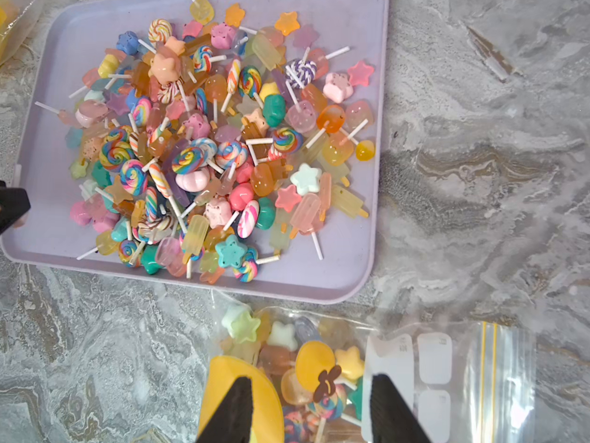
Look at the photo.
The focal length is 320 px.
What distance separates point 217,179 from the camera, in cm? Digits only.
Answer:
24.3
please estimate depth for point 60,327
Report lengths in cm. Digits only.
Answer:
31.4
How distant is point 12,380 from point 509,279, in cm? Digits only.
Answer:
44.5
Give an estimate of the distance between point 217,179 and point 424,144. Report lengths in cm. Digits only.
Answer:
15.8
